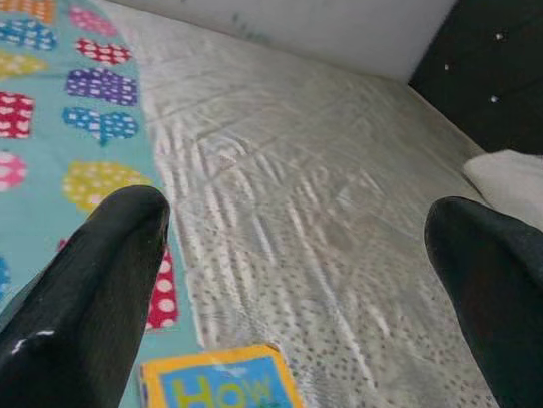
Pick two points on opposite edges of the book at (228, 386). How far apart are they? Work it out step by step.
Real size ≈ 16.9 cm
Edges: (140, 386), (295, 386)
Size in the image = 295 − 140 = 155 px
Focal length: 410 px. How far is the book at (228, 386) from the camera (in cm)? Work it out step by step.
Distance from the camera = focal length × real size ÷ size in the image = 410 × 16.9 ÷ 155 = 44.7 cm
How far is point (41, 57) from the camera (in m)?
0.812
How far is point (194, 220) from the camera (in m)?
0.618
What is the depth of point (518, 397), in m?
0.071
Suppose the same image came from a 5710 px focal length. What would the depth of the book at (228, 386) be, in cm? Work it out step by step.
Distance from the camera = focal length × real size ÷ size in the image = 5710 × 16.9 ÷ 155 = 622.6 cm
